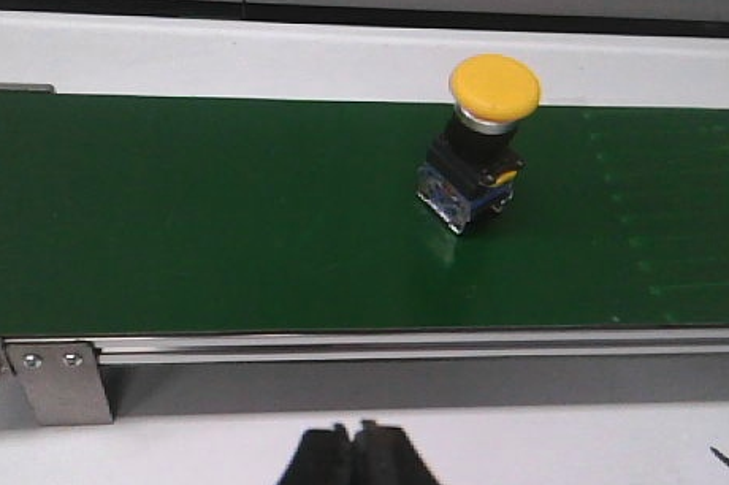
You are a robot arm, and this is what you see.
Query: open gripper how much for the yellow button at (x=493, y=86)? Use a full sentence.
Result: The breadth of the yellow button at (x=493, y=86) is about 4 cm.
